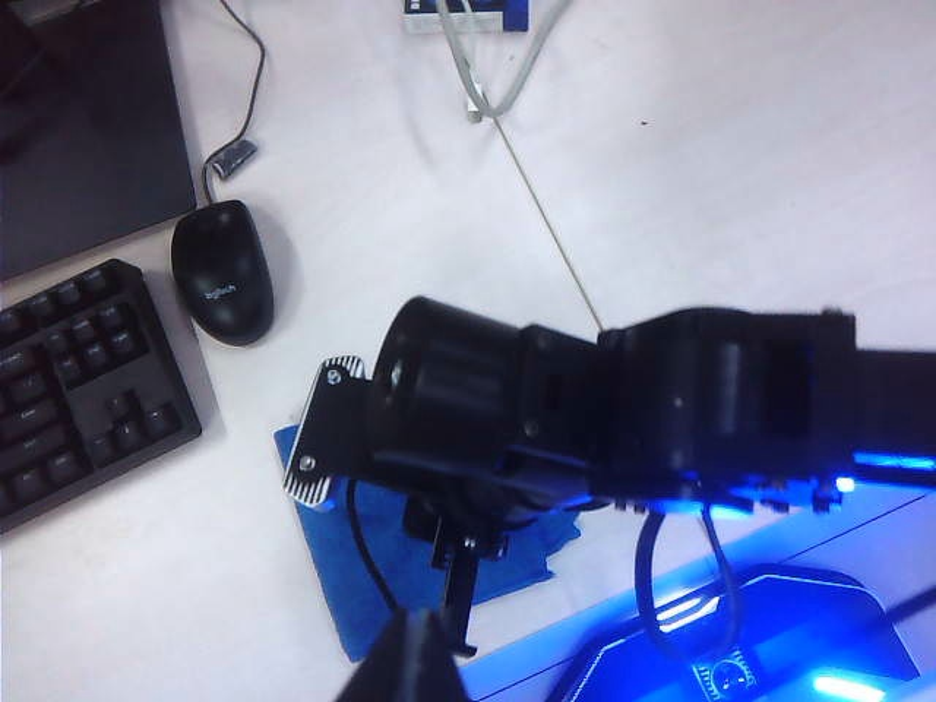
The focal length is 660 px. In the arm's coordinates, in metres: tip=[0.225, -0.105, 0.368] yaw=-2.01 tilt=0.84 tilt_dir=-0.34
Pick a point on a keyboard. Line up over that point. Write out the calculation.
Keyboard: pixel (95, 402)
Spot straight below the gripper: (519, 589)
Offset right in the image ≈ -0.282 m
Offset up in the image ≈ 0.111 m
Image right, in the arm's axes = (cos(yaw), sin(yaw)) = (cos(-2.01), sin(-2.01)) = (-0.425, -0.905)
Image up, in the arm's axes = (-sin(yaw), cos(yaw)) = (0.905, -0.425)
Move = offset right * image right + offset up * image up = -0.282 * (-0.425, -0.905) + 0.111 * (0.905, -0.425) = (0.220, 0.208) m
Goal = tip + move = (0.225, -0.105) + (0.220, 0.208) = (0.445, 0.103) m
Length of the move = sqrt(0.220^2 + 0.208^2) = 0.303 m
Lined up before moving (within 0.02 m)? 0.303 >= 0.02, so no
